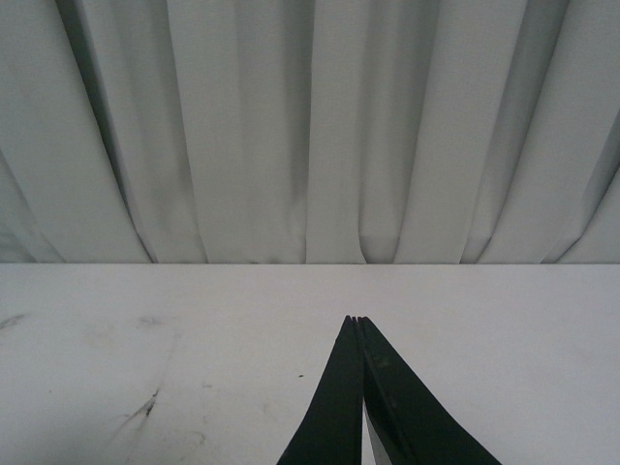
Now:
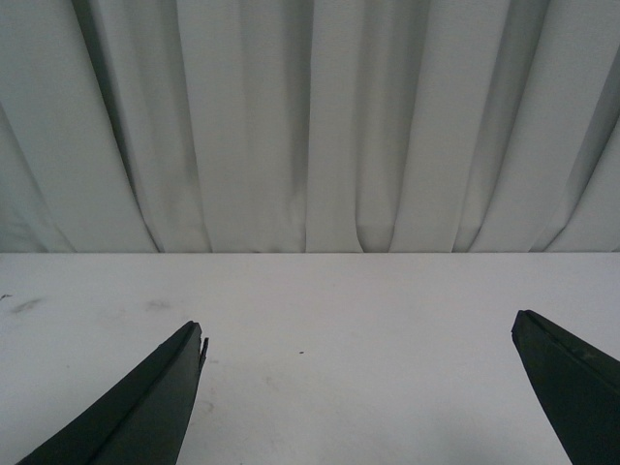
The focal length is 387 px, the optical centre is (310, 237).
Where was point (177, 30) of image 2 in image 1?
[168, 29]
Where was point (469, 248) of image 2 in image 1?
[478, 259]
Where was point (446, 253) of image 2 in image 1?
[453, 264]
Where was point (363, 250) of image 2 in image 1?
[366, 261]
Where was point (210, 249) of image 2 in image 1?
[205, 260]
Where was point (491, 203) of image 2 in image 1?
[502, 213]
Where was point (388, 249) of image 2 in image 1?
[393, 260]
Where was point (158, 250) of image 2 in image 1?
[151, 260]
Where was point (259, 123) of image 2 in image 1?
[256, 129]
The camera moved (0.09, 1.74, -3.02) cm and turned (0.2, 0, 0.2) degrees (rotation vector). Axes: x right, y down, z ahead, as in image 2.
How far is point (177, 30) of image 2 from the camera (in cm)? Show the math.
Match in image 1: (168, 29)
Lens distortion: small
With the camera's turn undone = (168, 29) rotated by (-0.2, 0, -0.2) degrees = (168, 31)
Parallax in x = 168 - 177 = -9 px, too small to triangulate
Estimated depth ≈ 41.8 cm
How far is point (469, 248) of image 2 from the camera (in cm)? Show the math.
Match in image 1: (478, 259)
Lens distortion: small
With the camera's turn undone = (478, 259) rotated by (-0.2, 0, -0.2) degrees = (478, 260)
Parallax in y = 260 - 248 = 12 px
Pixels from centre = 260 - 237 = 23 px
Depth = (focal length × move down - pixels from centre × move ahead) / parallax = (387 × 1.74 - 23 × (-3.02)) / 12 = (673.38 - (-69.46)) / 12 = 742.84 / 12 = 61.9 cm
